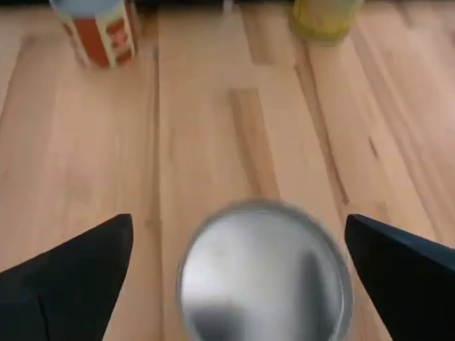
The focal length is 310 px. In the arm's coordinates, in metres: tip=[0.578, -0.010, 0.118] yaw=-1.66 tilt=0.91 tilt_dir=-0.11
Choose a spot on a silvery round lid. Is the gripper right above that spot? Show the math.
Silvery round lid: at (263, 270)
Where the gripper would land: (240, 239)
Offset right in the picture ≈ 0.009 m
Offset up in the picture ≈ -0.011 m
Picture right, in the arm's axes = (cos(yaw), sin(yaw)) = (cos(-1.66), sin(-1.66)) = (-0.089, -0.996)
Picture up, in the arm's axes = (-sin(yaw), cos(yaw)) = (0.996, -0.089)
Move = offset right × picture right + offset up × picture up = 0.009 × (-0.089, -0.996) + (-0.011) × (0.996, -0.089) = (-0.012, -0.008) m
New position = tip + move = (0.578, -0.010) + (-0.012, -0.008) = (0.566, -0.018) m
Distance to move = √((-0.012)² + (-0.008)²) = 0.014 m
Lined up (within 0.02 m)? 0.014 < 0.02, so yes
